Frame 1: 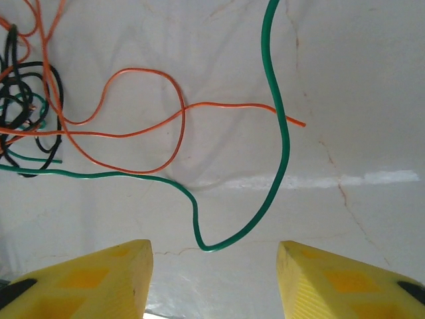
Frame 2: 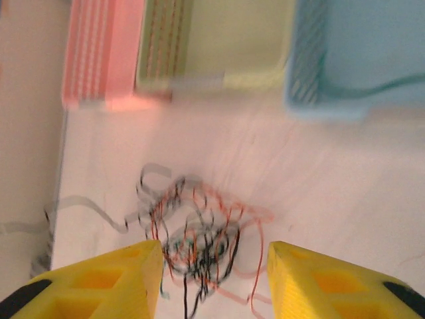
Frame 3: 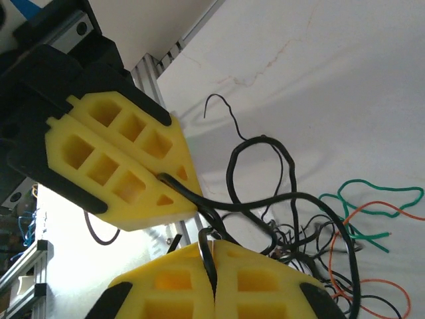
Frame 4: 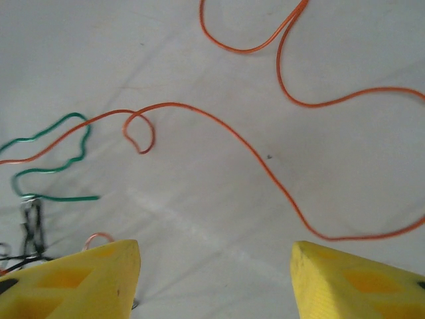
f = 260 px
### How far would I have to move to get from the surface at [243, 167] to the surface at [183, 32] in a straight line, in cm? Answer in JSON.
{"answer_cm": 9.0}

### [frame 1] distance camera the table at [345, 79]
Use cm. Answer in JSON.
{"answer_cm": 11.3}

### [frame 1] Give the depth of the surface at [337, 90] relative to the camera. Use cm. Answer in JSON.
{"answer_cm": 11.6}

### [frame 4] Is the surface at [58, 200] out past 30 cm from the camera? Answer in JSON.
{"answer": false}

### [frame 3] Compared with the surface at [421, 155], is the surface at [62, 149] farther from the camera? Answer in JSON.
{"answer": false}

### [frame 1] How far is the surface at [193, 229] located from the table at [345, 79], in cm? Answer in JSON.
{"answer_cm": 12.9}

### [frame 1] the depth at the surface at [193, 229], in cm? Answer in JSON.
{"answer_cm": 18.1}

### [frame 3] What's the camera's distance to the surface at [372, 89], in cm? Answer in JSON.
{"answer_cm": 27.3}

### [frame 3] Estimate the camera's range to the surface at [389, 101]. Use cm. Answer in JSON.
{"answer_cm": 26.0}

